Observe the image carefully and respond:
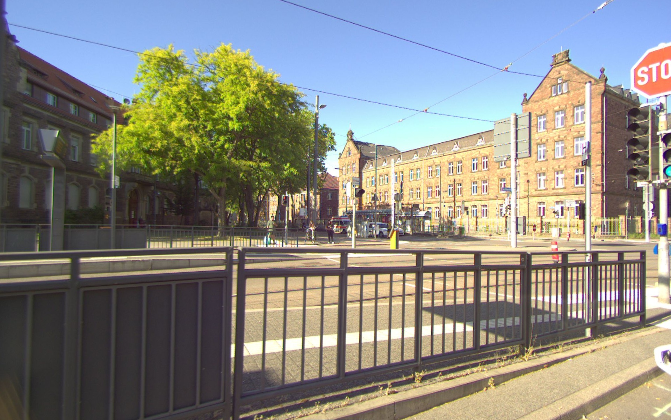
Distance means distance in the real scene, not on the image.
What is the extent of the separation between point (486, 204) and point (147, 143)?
1965 inches

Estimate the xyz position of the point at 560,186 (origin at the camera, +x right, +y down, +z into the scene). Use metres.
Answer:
(28.99, -3.24, 44.79)

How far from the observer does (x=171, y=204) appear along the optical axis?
49544 mm

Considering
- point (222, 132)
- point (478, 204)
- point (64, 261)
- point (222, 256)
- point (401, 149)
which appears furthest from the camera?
point (401, 149)

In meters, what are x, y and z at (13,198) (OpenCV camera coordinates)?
(-26.53, -1.09, 28.15)

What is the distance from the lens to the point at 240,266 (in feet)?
33.7

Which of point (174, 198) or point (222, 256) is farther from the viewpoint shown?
point (174, 198)

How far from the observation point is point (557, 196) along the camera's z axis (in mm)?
45065

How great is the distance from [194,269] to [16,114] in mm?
30513

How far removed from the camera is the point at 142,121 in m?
20.2

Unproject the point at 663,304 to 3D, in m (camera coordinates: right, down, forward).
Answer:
(5.71, 1.55, 6.05)

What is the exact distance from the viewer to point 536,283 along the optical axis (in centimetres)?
793

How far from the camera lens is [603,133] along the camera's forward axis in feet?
139

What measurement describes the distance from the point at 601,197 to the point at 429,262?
41796mm

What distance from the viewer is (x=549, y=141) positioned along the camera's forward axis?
4609 centimetres

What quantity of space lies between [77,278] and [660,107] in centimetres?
1269

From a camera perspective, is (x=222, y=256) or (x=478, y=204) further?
(x=478, y=204)

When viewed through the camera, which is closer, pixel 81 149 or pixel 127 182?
pixel 81 149

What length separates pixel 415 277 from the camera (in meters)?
8.72

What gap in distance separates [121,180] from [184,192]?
8.53 meters

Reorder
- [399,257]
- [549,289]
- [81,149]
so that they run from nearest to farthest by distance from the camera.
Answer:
[549,289], [399,257], [81,149]

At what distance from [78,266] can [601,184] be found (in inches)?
2009

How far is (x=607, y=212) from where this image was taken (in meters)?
42.6
